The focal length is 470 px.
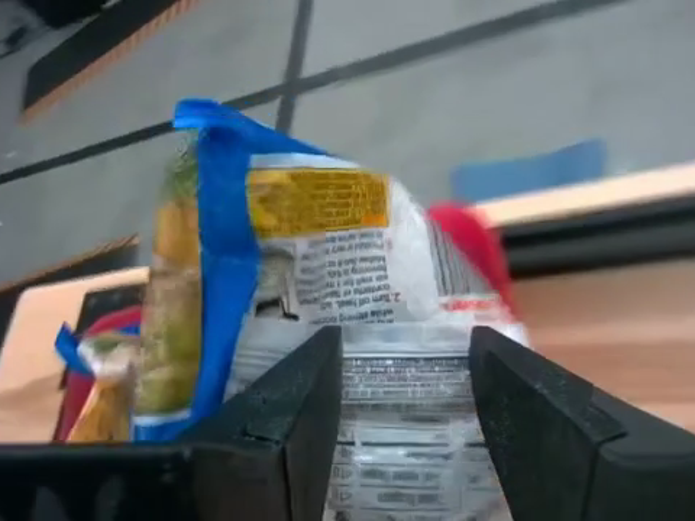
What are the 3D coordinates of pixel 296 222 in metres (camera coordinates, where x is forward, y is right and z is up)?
(0.110, -0.012, 0.009)

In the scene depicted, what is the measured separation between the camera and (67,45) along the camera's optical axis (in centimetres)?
256.9

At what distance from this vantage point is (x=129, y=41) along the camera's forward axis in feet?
7.502

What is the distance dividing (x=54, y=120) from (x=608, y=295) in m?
2.697

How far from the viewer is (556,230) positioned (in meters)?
0.186

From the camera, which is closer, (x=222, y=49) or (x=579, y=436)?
(x=579, y=436)

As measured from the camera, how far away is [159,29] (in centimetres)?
220.3

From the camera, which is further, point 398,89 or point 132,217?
point 132,217

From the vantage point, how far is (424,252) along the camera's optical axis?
0.362ft

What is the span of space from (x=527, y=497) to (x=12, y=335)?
390 mm

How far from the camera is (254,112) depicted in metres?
1.673

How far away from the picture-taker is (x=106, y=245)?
1733mm

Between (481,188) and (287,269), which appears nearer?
(287,269)

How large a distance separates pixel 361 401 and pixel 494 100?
1292mm

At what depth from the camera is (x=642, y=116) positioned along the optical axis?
41.28 inches

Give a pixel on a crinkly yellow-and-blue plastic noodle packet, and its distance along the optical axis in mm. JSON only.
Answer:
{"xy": [259, 275], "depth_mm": 112}

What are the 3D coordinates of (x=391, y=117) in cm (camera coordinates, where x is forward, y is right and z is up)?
(138.0, 13.1, 42.0)

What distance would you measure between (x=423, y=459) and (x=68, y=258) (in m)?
2.012
